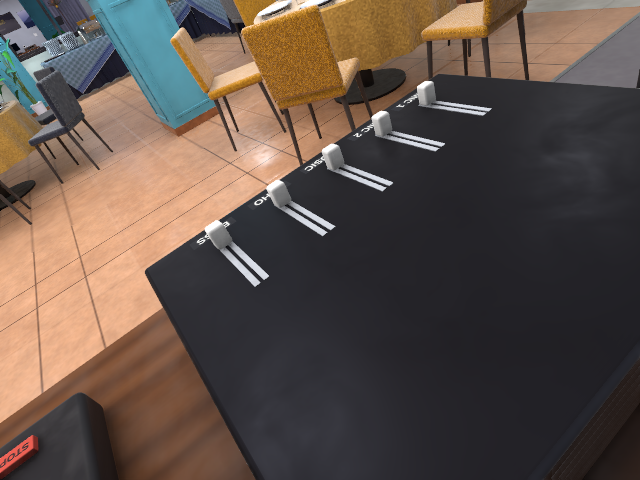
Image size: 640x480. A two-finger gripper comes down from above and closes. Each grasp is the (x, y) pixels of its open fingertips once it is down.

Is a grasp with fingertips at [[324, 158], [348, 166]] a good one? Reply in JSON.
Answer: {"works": true}

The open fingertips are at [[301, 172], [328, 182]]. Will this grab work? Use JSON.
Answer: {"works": false, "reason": "misses"}

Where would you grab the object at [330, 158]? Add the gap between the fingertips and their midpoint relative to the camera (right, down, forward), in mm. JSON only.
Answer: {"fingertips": [[320, 172], [347, 154]], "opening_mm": 37, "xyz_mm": [15, -79, 405]}

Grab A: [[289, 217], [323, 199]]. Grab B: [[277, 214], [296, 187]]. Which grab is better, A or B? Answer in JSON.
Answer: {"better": "B", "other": "misses"}

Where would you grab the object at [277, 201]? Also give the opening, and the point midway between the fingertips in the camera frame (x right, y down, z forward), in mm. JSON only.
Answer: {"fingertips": [[262, 212], [301, 187]], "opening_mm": 46, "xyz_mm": [-37, -39, 384]}

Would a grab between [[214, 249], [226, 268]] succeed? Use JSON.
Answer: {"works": false, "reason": "finger_hits_object"}

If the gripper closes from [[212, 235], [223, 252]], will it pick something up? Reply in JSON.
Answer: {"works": true}

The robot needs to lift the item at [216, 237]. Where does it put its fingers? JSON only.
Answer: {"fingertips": [[199, 245], [247, 235]]}

